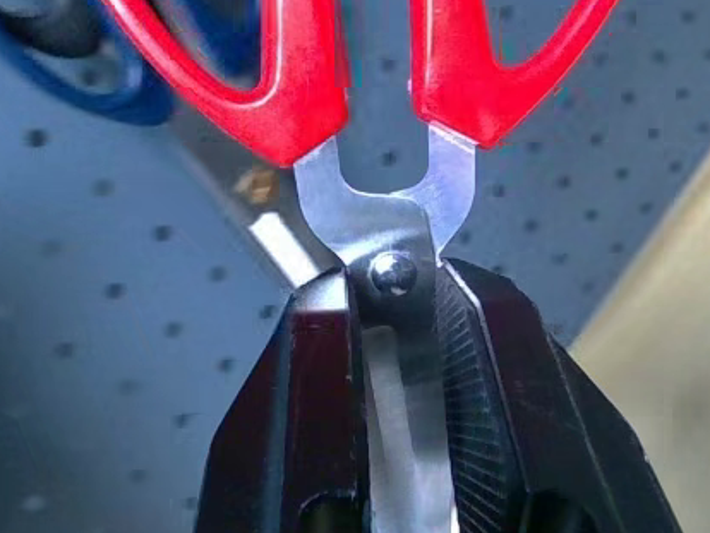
Operator: Could you figure out which of the spot at (640,312) and the spot at (321,100) is farther away?
Robot: the spot at (640,312)
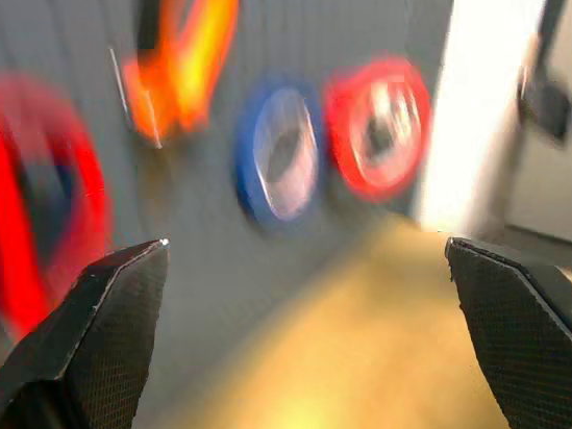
Operator: Could you figure out which of the spot at (402,38) and the spot at (26,339) is farther away?
Robot: the spot at (402,38)
